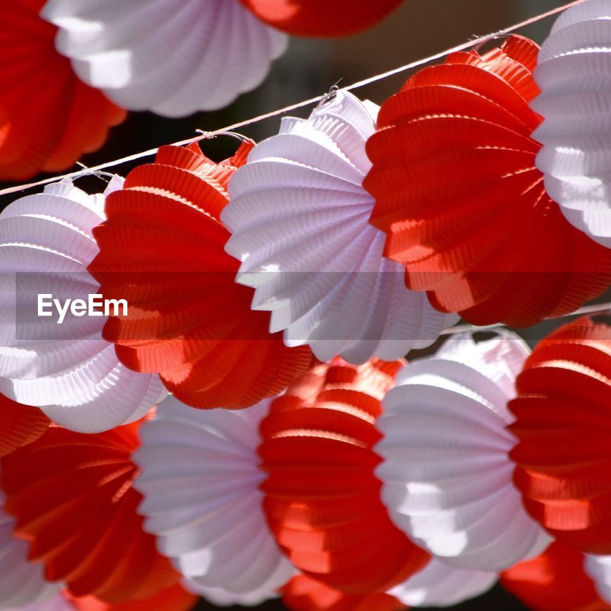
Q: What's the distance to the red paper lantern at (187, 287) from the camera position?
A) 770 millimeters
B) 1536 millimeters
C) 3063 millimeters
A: B
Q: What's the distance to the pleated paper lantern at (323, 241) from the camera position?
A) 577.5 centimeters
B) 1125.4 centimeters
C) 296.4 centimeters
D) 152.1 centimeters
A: D
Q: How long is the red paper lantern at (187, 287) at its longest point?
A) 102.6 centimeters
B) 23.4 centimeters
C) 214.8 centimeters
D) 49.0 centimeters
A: B
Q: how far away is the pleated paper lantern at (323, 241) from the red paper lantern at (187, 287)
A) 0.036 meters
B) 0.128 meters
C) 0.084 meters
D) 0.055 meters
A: B
